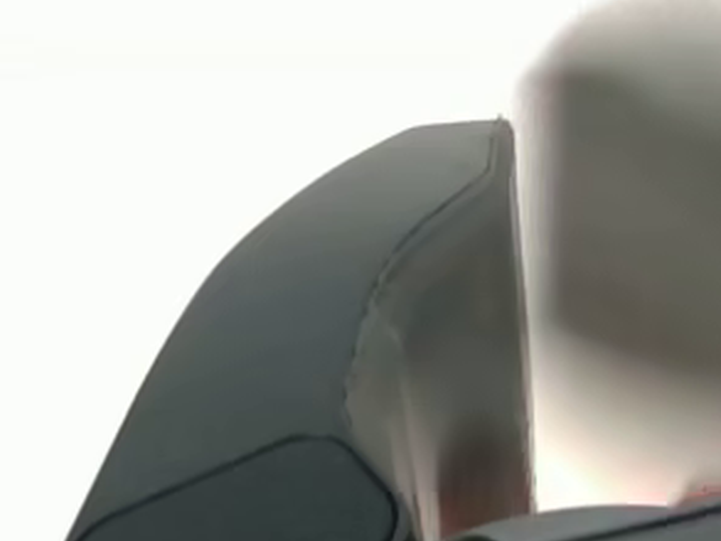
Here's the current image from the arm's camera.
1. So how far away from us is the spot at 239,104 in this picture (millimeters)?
I'd estimate 185 mm.
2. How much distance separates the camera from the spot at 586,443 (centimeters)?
That's 19.4 cm.
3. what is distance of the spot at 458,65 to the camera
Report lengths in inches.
Estimated at 6.4 in.
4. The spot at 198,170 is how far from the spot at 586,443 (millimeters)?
96 mm or so.
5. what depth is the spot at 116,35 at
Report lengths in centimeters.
Maybe 18.8 cm.
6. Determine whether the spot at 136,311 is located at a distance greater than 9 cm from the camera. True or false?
True
